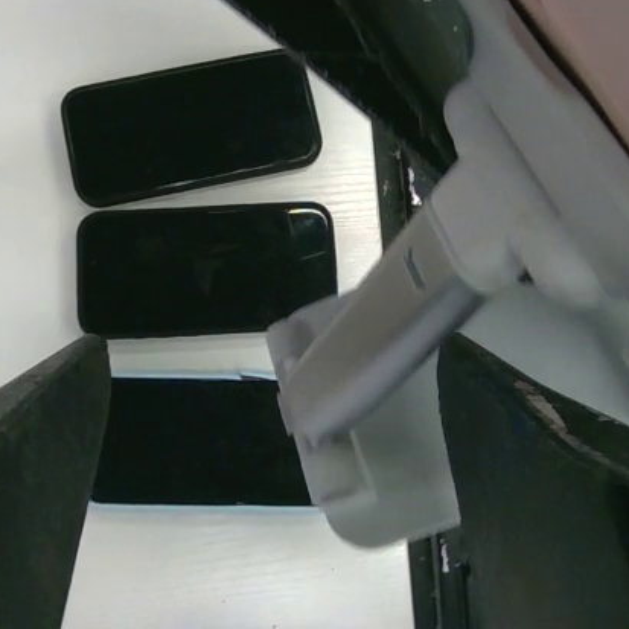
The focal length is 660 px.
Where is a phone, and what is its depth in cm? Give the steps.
Position in the image: (209, 125)
Opposite edges: (69, 151), (312, 103)
Apparent size = √((312 − 69)² + (151 − 103)²) = 248 px
Real size ≈ 15.0 cm
Depth = focal length × real size / apparent size = 660 × 15.0 / 248 = 39.9 cm
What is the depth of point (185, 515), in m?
0.372
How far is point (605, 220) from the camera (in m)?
0.086
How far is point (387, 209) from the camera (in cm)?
40.4
